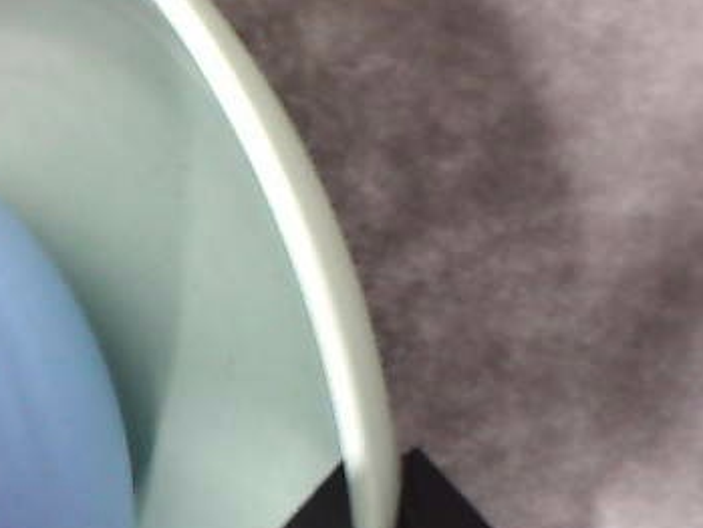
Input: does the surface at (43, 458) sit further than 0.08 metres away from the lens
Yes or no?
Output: yes
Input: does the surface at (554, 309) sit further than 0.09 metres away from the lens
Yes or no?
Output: yes
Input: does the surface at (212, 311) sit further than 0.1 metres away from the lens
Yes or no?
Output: yes
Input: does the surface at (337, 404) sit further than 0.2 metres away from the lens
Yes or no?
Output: no
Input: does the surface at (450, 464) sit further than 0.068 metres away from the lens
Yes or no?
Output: yes
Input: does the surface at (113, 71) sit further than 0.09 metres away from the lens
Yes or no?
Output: yes
